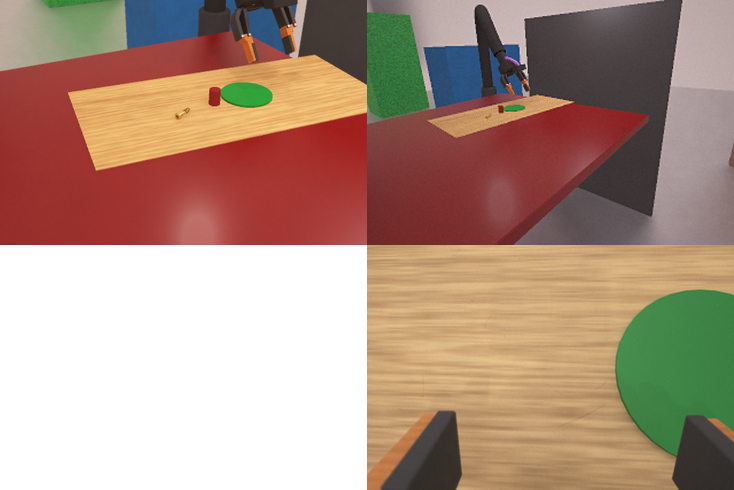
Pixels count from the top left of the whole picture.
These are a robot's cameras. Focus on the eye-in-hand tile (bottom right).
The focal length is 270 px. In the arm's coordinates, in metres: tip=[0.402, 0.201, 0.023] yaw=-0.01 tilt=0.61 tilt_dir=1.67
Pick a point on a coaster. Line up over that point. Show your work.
Coaster: at (689, 365)
Spot straight below the gripper: (565, 444)
Error right in the image ≈ 0.065 m
Error up in the image ≈ 0.042 m
Image right, in the arm's axes = (cos(yaw), sin(yaw)) = (cos(-0.01), sin(-0.01)) = (1.000, -0.010)
Image up, in the arm's axes = (-sin(yaw), cos(yaw)) = (0.010, 1.000)
Move = error right × image right + error up × image up = 0.065 × (1.000, -0.010) + 0.042 × (0.010, 1.000) = (0.065, 0.041) m
Goal = tip + move = (0.402, 0.201) + (0.065, 0.041) = (0.467, 0.242) m
Length of the move = √(0.065² + 0.041²) = 0.077 m
Lined up before moving (within 0.02 m)? 0.077 ≥ 0.02, so no
